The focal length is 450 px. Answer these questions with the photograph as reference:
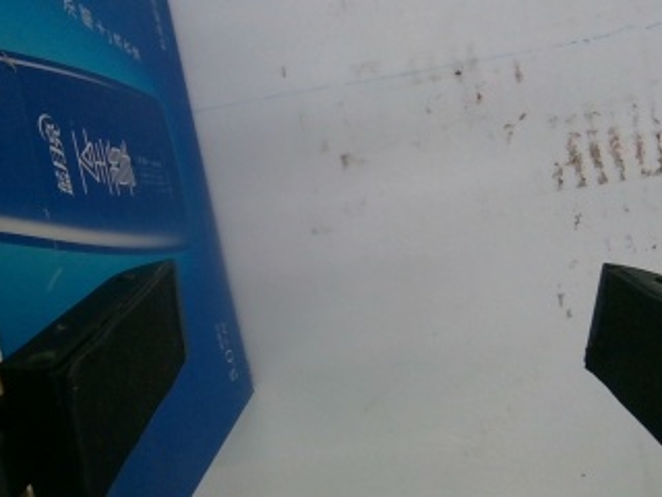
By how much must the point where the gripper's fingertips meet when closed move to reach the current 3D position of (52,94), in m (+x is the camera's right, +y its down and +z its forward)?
(-0.090, -0.051, 0.014)

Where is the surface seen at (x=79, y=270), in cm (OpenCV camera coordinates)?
(-7.0, 0.6, 12.5)

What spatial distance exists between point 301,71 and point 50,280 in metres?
0.177

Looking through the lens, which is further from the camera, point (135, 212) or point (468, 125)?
point (468, 125)

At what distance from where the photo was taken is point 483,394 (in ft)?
0.853

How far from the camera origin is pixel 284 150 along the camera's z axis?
25.1cm

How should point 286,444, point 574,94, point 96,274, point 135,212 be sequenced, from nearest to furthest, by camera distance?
point 96,274
point 135,212
point 574,94
point 286,444

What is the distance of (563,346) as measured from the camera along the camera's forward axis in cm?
25.4

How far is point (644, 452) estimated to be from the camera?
0.259 meters

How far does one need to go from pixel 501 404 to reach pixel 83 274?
231mm

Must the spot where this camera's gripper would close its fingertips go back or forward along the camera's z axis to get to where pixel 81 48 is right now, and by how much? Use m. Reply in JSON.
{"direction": "forward", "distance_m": 0.033}

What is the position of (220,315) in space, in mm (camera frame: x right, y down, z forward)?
(-57, 35, 234)

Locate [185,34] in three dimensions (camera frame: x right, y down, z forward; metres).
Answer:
(-0.080, -0.117, 0.247)

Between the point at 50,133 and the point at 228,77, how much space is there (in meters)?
0.141

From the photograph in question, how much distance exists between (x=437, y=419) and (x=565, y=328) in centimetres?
9.1

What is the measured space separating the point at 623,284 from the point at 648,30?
0.733 feet

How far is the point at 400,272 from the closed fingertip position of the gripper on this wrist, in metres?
0.144

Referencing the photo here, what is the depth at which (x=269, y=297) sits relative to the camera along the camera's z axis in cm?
26.0

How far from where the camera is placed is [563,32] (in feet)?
0.773

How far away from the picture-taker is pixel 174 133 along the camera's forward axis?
0.705 feet

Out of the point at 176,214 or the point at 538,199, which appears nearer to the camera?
the point at 176,214

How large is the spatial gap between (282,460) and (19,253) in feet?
0.705

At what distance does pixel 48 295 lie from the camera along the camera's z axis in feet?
0.367

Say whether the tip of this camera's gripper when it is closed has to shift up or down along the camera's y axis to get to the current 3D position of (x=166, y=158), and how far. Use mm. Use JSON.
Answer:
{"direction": "up", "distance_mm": 47}

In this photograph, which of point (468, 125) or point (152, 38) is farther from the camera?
point (468, 125)

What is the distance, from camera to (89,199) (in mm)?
136

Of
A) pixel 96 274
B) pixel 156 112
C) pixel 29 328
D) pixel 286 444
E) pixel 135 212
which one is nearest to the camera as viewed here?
pixel 29 328
